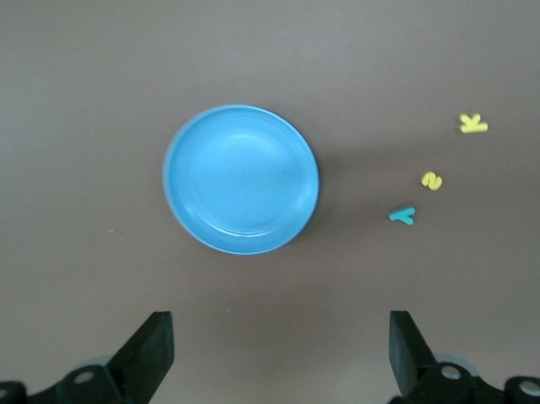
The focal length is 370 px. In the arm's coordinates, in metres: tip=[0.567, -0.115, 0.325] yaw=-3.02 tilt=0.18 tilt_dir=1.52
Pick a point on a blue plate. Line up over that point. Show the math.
Blue plate: pixel (241, 179)
Where the gripper would land: (304, 163)
Offset right in the image ≈ -0.086 m
Offset up in the image ≈ -0.024 m
Image right, in the arm's axes = (cos(yaw), sin(yaw)) = (cos(-3.02), sin(-3.02)) = (-0.993, -0.121)
Image up, in the arm's axes = (-sin(yaw), cos(yaw)) = (0.121, -0.993)
Move = offset right × image right + offset up × image up = -0.086 × (-0.993, -0.121) + (-0.024) × (0.121, -0.993) = (0.082, 0.034) m
New position = tip + move = (0.567, -0.115) + (0.082, 0.034) = (0.649, -0.081) m
Distance to move = √(0.082² + 0.034²) = 0.089 m
Lined up to begin with (within 0.02 m)? 0.089 ≥ 0.02, so no
